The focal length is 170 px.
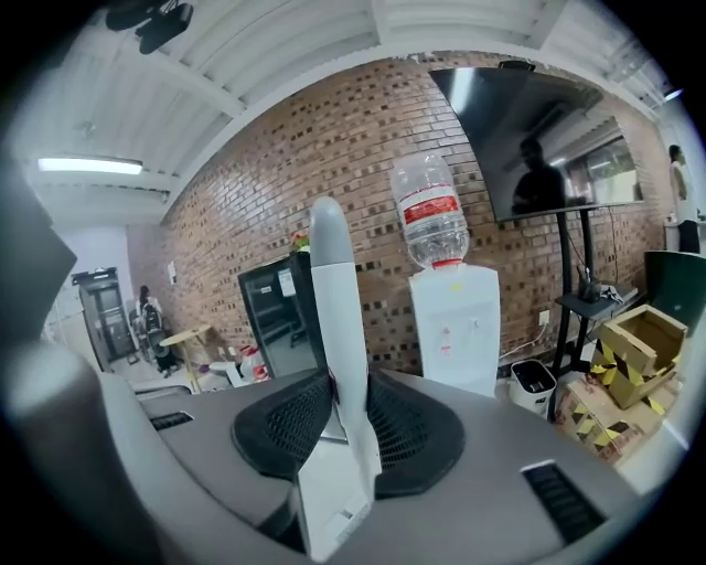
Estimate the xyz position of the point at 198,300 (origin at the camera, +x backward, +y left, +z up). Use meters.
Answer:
(-1.664, 1.937, -0.279)

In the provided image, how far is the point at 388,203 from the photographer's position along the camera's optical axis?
94.0cm

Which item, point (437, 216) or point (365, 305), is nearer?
point (437, 216)

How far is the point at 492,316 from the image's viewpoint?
50.5 cm

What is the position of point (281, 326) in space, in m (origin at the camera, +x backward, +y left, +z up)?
(-0.740, 0.324, -0.225)

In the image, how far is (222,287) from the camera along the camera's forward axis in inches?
57.33

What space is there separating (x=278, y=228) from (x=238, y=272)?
1.957 feet

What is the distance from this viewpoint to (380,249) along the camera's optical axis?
100.2 cm

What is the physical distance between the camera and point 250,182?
1.17m

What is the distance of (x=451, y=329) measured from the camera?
555mm

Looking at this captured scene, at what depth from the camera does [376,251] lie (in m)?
1.01

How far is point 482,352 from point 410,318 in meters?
0.51

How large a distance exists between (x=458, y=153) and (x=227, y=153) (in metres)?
2.01

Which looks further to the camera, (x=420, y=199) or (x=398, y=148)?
(x=398, y=148)

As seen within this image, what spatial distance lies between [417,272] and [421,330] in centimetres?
46.0

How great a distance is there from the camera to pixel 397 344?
3.513ft

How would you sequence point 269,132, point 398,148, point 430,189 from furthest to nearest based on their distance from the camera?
point 269,132, point 398,148, point 430,189
